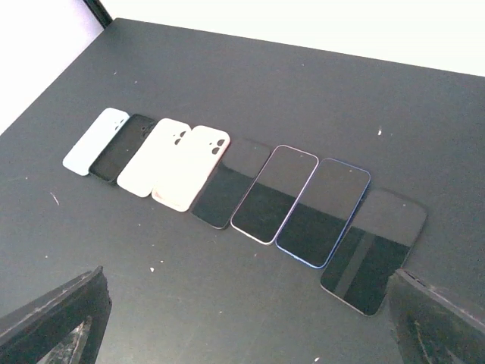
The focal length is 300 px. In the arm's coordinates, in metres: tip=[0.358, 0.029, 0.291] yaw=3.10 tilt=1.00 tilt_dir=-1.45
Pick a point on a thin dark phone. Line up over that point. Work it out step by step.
Thin dark phone: at (311, 235)
Where the gripper would land: (307, 336)
Error right in the image ~ 0.016 m
Error up in the image ~ 0.117 m
Image right, in the arm's axes = (cos(yaw), sin(yaw)) = (cos(3.10), sin(3.10)) = (-0.999, 0.042)
Image up, in the arm's axes = (-sin(yaw), cos(yaw)) = (-0.042, -0.999)
Move = error right * image right + error up * image up = 0.016 * (-0.999, 0.042) + 0.117 * (-0.042, -0.999) = (-0.021, -0.116) m
Goal = tip + move = (0.358, 0.029) + (-0.021, -0.116) = (0.337, -0.087) m
Distance to move = sqrt((-0.021)**2 + (-0.116)**2) = 0.118 m
Lined up before the move (within 0.02 m)? 0.118 >= 0.02, so no
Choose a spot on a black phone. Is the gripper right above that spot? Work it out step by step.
Black phone: at (263, 211)
Where the gripper would land: (307, 336)
Error right in the image ~ -0.046 m
Error up in the image ~ 0.156 m
Image right, in the arm's axes = (cos(yaw), sin(yaw)) = (cos(3.10), sin(3.10)) = (-0.999, 0.042)
Image up, in the arm's axes = (-sin(yaw), cos(yaw)) = (-0.042, -0.999)
Move = error right * image right + error up * image up = -0.046 * (-0.999, 0.042) + 0.156 * (-0.042, -0.999) = (0.039, -0.158) m
Goal = tip + move = (0.358, 0.029) + (0.039, -0.158) = (0.397, -0.129) m
Distance to move = sqrt(0.039**2 + (-0.158)**2) = 0.163 m
Lined up (within 0.02 m)? 0.163 >= 0.02, so no
